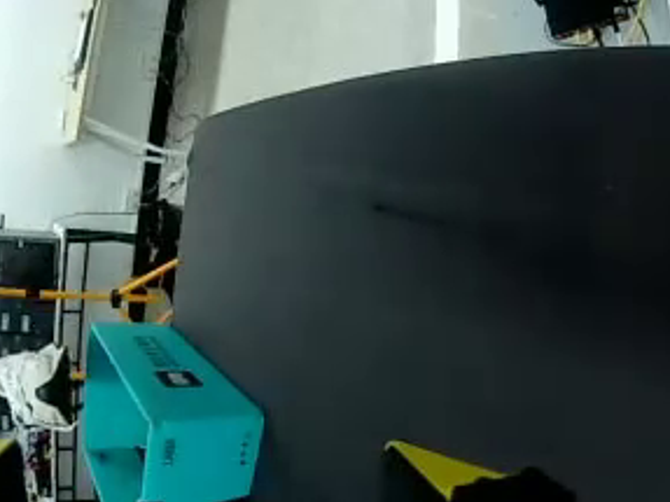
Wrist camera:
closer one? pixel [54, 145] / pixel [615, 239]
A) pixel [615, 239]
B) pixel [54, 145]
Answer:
A
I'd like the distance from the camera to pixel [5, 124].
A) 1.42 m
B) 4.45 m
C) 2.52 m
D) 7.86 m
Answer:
C
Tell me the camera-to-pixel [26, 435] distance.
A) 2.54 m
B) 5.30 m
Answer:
A
